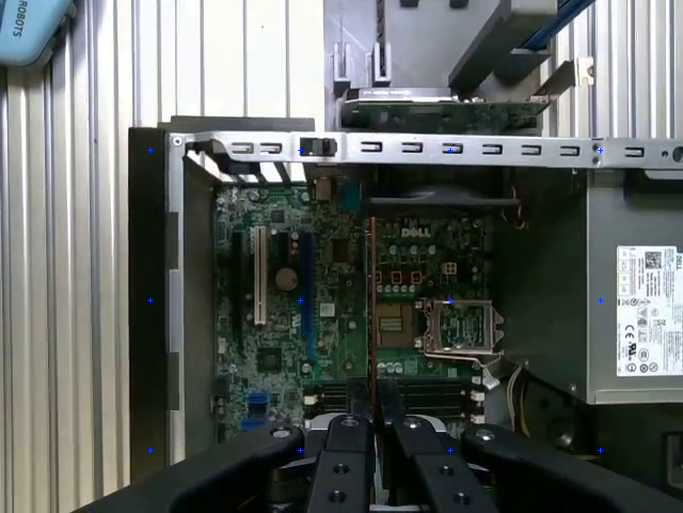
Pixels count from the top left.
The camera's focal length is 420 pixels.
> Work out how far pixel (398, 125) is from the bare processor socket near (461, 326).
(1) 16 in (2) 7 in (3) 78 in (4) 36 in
2
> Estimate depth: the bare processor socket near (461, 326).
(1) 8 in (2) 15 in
2
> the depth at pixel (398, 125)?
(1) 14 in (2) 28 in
1
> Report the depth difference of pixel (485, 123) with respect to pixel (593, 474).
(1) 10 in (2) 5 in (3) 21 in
1
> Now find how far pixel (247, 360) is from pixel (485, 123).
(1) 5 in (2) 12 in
2
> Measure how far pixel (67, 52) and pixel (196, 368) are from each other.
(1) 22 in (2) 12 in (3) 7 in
2
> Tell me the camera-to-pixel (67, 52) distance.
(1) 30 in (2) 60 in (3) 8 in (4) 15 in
4
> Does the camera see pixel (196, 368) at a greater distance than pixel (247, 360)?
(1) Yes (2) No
2
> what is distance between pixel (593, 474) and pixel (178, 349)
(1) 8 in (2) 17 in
1
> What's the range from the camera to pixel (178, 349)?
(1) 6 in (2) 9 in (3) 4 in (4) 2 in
2
